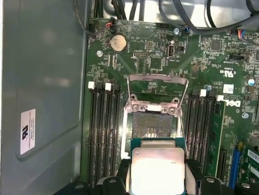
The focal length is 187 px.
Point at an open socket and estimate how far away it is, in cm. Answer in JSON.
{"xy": [150, 126], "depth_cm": 24.3}
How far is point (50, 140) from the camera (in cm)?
16.8
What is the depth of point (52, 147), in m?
0.173
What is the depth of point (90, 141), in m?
0.244
